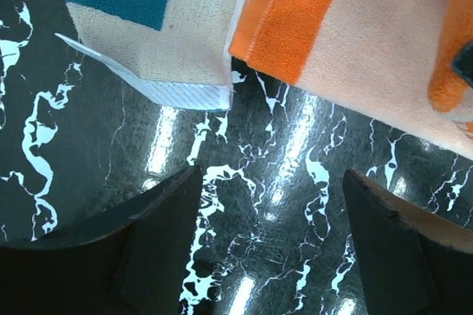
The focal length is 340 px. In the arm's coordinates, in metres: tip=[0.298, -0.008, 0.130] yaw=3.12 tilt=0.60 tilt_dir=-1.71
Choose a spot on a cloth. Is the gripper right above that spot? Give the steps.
Cloth: at (360, 11)
Where the gripper would land: (261, 117)
Gap right in the image ≈ 0.067 m
Gap up in the image ≈ 0.078 m
Image right, in the arm's axes = (cos(yaw), sin(yaw)) = (cos(3.12), sin(3.12)) = (-1.000, 0.022)
Image up, in the arm's axes = (-sin(yaw), cos(yaw)) = (-0.022, -1.000)
Move = gap right × image right + gap up × image up = 0.067 × (-1.000, 0.022) + 0.078 × (-0.022, -1.000) = (-0.069, -0.077) m
Goal = tip + move = (0.298, -0.008) + (-0.069, -0.077) = (0.229, -0.085) m
Length of the move = √((-0.069)² + (-0.077)²) = 0.103 m
Lined up (within 0.02 m)? 0.103 ≥ 0.02, so no
